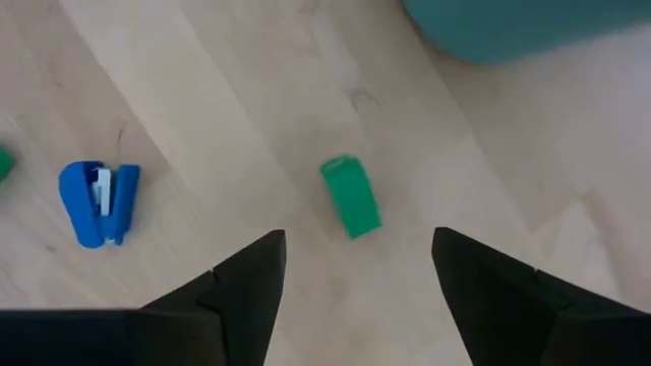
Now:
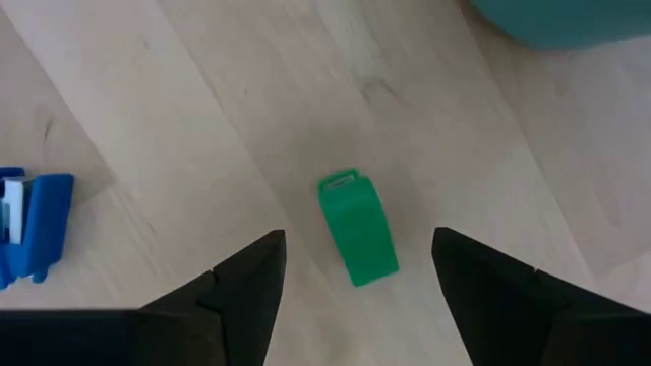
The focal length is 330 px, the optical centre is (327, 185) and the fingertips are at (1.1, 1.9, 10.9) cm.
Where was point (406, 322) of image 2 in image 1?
[390, 267]
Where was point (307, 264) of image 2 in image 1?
[314, 227]
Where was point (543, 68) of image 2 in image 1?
[481, 80]
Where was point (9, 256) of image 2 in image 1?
[102, 225]
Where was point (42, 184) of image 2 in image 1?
[124, 172]
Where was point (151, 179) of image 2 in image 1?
[197, 168]
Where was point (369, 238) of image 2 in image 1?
[360, 200]
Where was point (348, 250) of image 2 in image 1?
[345, 211]
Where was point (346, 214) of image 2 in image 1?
[343, 183]
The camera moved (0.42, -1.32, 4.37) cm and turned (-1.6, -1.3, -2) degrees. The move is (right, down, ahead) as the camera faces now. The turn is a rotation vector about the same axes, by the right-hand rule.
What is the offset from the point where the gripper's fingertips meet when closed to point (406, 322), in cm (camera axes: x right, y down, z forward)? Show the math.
Same point in image 1: (390, 267)
Lens distortion: small
Without the rotation = (390, 267) rotated by (1.6, 1.3, 2) degrees = (395, 260)
Parallax in y = 260 - 322 = -62 px
Pixels from centre = 260 - 185 = 75 px
Depth = (focal length * move down - pixels from centre * move ahead) / parallax = (330 * (-1.32) - 75 * 4.37) / (-62) = (-435.6 - 327.75) / (-62) = -763.35 / (-62) = 12.3 cm
Right of the camera = (x - centre x) * depth / focal length = (406 - 327) * 12.3 / 330 = 2.9 cm
Down from the camera = (y - centre y) * depth / focal length = (322 - 185) * 12.3 / 330 = 5.1 cm
Offset = (right, down, depth) - fingertips = (2.9, 5.1, 12.3) - (1.1, 1.9, 10.9) = (1.8, 3.2, 1.4) cm
Is that point where the fingertips would close? no
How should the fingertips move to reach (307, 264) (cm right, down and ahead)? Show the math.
Same point in image 1: (314, 227)
Lens distortion: small
Without the rotation = (314, 227) rotated by (1.6, 1.3, 2) degrees = (320, 217)
Parallax in y = 217 - 264 = -47 px
Pixels from centre = 217 - 185 = 32 px
Depth = (focal length * move down - pixels from centre * move ahead) / parallax = (330 * (-1.32) - 32 * 4.37) / (-47) = (-435.6 - 139.84) / (-47) = -575.44 / (-47) = 12.2 cm
Right of the camera = (x - centre x) * depth / focal length = (307 - 327) * 12.2 / 330 = -0.7 cm
Down from the camera = (y - centre y) * depth / focal length = (264 - 185) * 12.2 / 330 = 2.9 cm
Offset = (right, down, depth) - fingertips = (-0.7, 2.9, 12.2) - (1.1, 1.9, 10.9) = (-1.8, 1.0, 1.3) cm
Is that point where the fingertips would close? maybe
